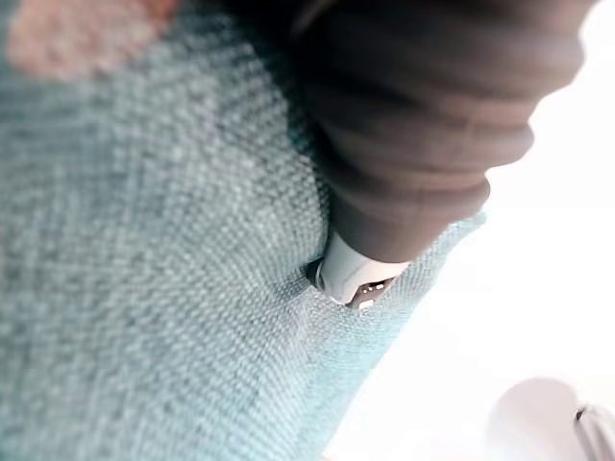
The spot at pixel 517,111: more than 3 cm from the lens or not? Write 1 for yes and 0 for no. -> 1
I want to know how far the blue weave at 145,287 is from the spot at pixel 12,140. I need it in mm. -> About 40 mm.
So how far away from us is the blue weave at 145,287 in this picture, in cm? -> About 7.6 cm.
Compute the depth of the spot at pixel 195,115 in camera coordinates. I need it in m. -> About 0.060 m.
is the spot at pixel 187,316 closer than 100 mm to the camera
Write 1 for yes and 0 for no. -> 1
